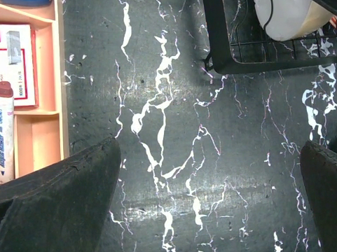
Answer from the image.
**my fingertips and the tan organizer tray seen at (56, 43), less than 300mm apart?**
yes

